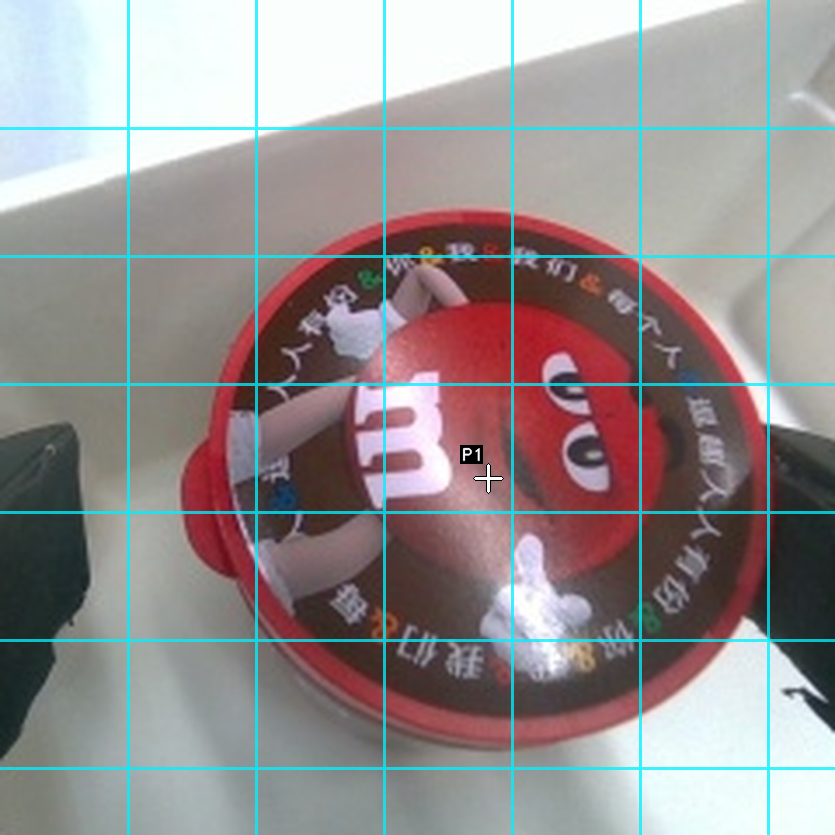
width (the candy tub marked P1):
63 mm.
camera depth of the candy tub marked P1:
82 mm.
